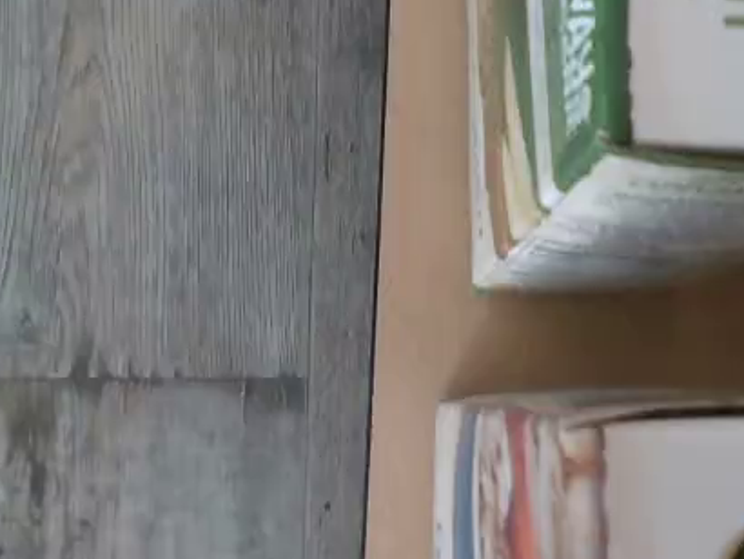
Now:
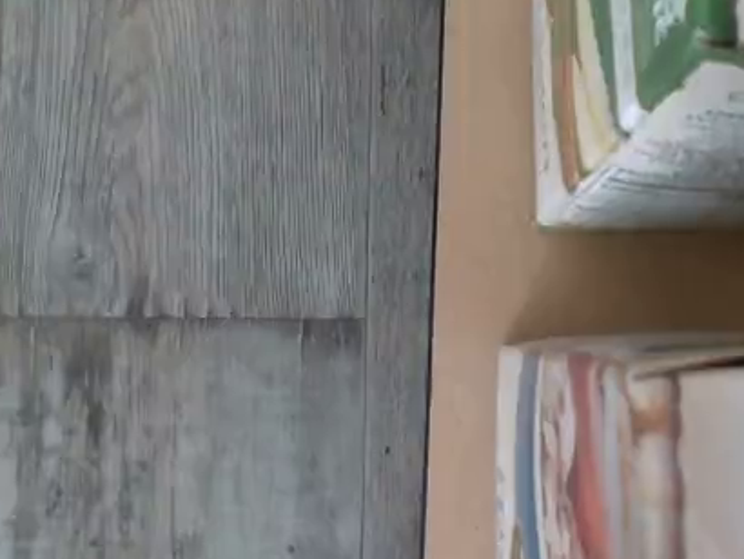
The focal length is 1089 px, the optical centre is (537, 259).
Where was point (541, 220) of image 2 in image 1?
[477, 282]
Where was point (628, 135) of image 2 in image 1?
[548, 211]
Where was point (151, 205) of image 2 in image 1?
[98, 269]
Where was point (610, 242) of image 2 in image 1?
[542, 303]
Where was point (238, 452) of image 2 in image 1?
[180, 511]
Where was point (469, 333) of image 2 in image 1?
[408, 391]
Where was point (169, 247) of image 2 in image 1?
[115, 309]
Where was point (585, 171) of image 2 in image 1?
[513, 241]
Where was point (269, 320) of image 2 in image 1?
[212, 379]
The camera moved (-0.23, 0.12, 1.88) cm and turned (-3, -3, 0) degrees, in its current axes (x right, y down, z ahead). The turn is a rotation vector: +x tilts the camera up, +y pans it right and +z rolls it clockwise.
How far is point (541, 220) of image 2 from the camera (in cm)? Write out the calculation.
Match in image 1: (477, 282)
Lens distortion: small
With the camera's turn undone = (477, 282) rotated by (3, 3, 0) degrees = (534, 225)
Disparity in x = 534 - 541 = -7 px, too small to triangulate
Depth ~ 31.2 cm
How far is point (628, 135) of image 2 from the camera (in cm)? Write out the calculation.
Match in image 1: (548, 211)
Lens distortion: small
With the camera's turn undone = (548, 211) rotated by (3, 3, 0) degrees = (605, 154)
Disparity in x = 605 - 628 = -23 px
Pixels from centre = 605 - 537 = 68 px
Depth = (focal length * move right - pixels from centre * move ahead) / disparity = (1089 * (-0.23) - 68 * 1.88) / (-23) = (-250.47 - 127.84) / (-23) = -378.31 / (-23) = 16.4 cm
